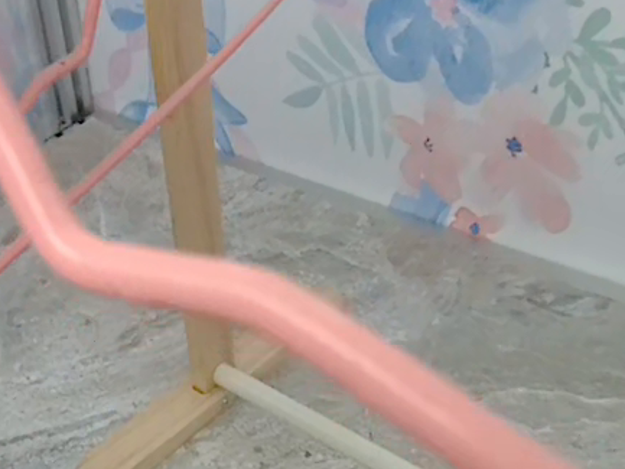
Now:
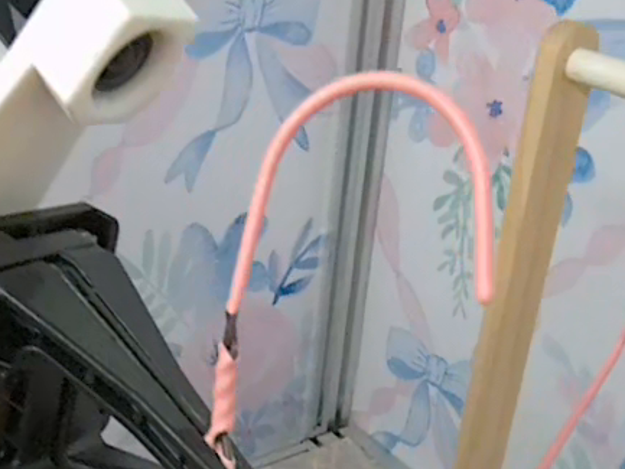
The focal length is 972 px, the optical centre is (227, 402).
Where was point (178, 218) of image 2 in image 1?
out of view
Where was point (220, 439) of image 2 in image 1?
moved
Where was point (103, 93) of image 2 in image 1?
moved
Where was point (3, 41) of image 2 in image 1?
out of view
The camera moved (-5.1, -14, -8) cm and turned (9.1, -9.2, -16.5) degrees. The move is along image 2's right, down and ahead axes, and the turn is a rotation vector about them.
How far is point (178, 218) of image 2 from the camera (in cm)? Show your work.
Same point in image 1: out of view, so can't triangulate
Depth ≈ 87.0 cm
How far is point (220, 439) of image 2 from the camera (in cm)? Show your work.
Same point in image 1: it moved, so can't triangulate
Depth ≈ 24.8 cm
